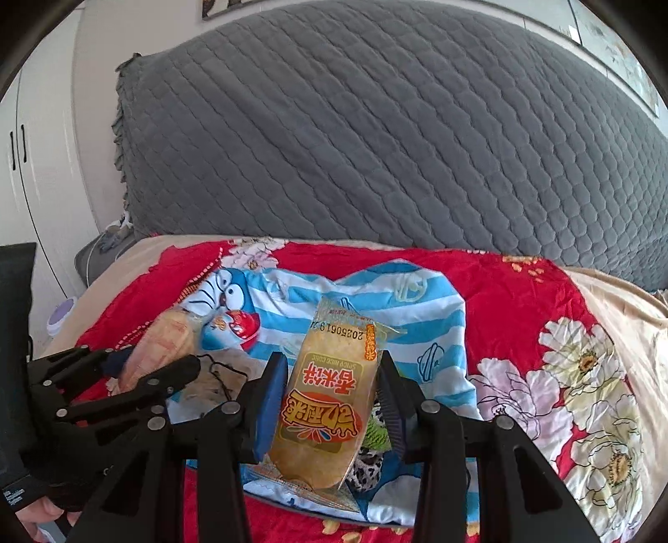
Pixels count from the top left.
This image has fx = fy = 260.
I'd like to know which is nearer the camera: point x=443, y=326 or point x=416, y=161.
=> Point x=443, y=326
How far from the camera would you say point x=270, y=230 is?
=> 53.0cm
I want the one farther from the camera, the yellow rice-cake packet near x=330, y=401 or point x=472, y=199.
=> Point x=472, y=199
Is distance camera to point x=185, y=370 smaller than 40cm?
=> Yep
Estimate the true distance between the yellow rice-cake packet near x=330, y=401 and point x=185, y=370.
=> 10.6cm
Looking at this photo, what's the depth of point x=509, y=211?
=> 40.2cm
